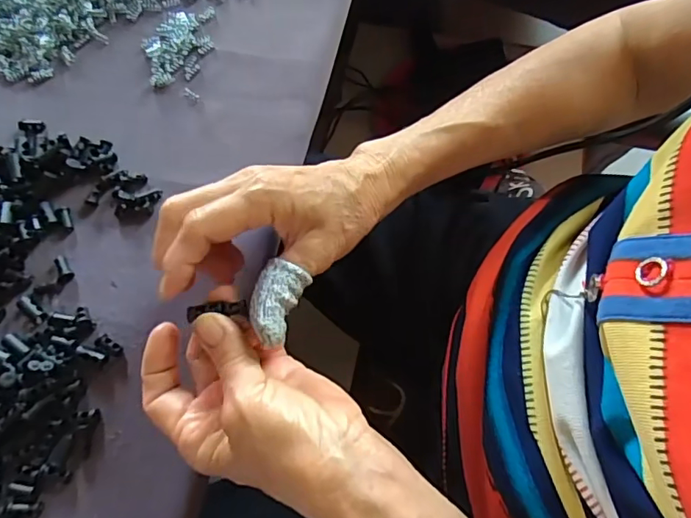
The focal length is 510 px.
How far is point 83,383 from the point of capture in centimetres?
32.6

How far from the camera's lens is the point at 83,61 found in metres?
0.398

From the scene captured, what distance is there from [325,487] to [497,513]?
111 millimetres

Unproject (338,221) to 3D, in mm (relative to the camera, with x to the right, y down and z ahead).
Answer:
(-2, -22, 280)

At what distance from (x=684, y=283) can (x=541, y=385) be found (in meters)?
0.099

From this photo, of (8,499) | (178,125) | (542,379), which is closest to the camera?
(542,379)

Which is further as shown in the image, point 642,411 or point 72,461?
point 72,461

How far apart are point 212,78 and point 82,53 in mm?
107

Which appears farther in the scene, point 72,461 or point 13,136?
point 13,136

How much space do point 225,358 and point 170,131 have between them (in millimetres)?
187

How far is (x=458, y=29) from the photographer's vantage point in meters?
0.770

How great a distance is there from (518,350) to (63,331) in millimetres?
272

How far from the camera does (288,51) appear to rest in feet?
1.247

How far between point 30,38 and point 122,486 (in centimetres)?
32.7

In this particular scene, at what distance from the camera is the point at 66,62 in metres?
0.398

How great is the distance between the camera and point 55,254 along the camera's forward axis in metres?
0.354

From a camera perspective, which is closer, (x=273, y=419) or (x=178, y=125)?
(x=273, y=419)

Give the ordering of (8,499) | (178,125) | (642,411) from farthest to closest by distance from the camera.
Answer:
(178,125) → (8,499) → (642,411)

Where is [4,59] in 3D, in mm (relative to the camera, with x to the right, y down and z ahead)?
(-260, -156, 397)

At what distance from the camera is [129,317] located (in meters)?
0.339

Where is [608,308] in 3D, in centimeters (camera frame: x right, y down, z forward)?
(12.4, 2.2, 23.5)

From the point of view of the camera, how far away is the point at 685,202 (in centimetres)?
21.7

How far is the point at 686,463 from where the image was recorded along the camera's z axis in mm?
189
